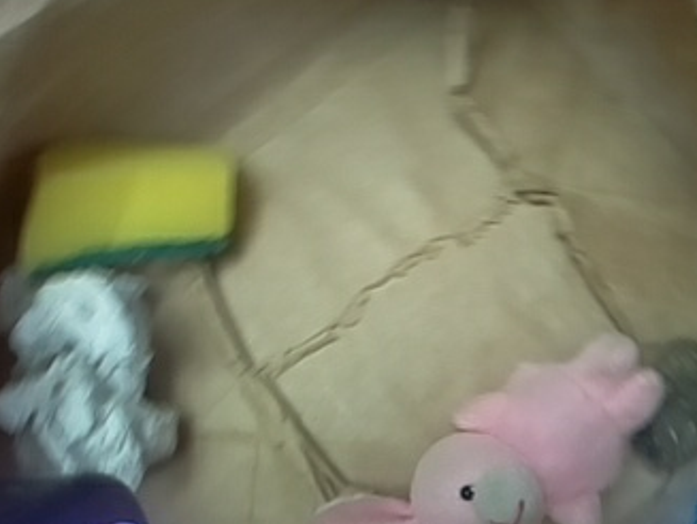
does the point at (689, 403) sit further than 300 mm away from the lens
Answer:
No
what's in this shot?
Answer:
A blurry view of a creased brown paper or cardboard surface with a few items around the edges, including a yellow and green sponge, a crumpled whitish wad and a pink plush toy.
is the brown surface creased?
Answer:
Yes, clearly creased.
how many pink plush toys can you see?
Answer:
There is one pink plush toy.
